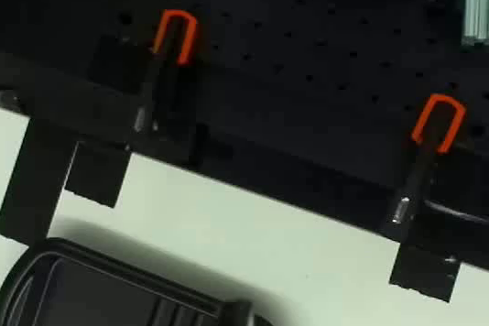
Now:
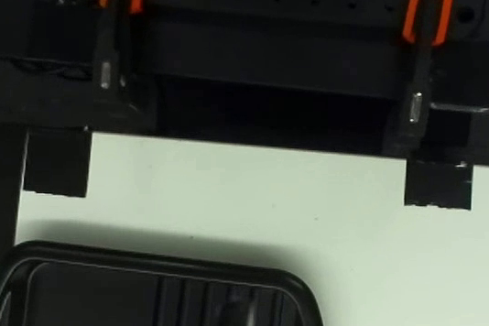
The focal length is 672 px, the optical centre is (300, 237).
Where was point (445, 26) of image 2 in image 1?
[452, 137]
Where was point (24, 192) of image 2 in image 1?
[64, 191]
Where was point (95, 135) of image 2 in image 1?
[134, 156]
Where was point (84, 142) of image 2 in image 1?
[123, 159]
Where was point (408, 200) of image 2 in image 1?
[393, 279]
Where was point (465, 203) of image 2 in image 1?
[445, 295]
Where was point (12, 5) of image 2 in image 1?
[83, 34]
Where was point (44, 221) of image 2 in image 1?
[74, 221]
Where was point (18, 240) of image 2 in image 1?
[49, 233]
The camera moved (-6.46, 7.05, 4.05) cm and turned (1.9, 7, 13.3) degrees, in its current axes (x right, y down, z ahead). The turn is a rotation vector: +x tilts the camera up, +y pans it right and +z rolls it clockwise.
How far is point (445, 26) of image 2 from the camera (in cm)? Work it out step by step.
In image 1: (452, 137)
Lens distortion: small
Corrected for the turn = (452, 137) rotated by (-1.9, -7, -13.3) degrees = (344, 139)
Parallax in y = 139 − 26 = 113 px
Pixels from centre = 139 − 237 = -98 px
Depth = (focal length × move down − pixels from centre × move ahead) / parallax = (672 × 7.05 − (-98) × 4.05) / 113 = (4737.6 − (-396.9)) / 113 = 5134.5 / 113 = 45.4 cm
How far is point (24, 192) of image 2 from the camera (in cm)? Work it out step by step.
In image 1: (64, 191)
Lens distortion: small
Corrected for the turn = (64, 191) rotated by (-1.9, -7, -13.3) degrees = (-34, 280)
Parallax in y = 280 − 192 = 88 px
Pixels from centre = 280 − 237 = 43 px
Depth = (focal length × move down − pixels from centre × move ahead) / parallax = (672 × 7.05 − 43 × 4.05) / 88 = (4737.6 − 174.15) / 88 = 4563.45 / 88 = 51.9 cm
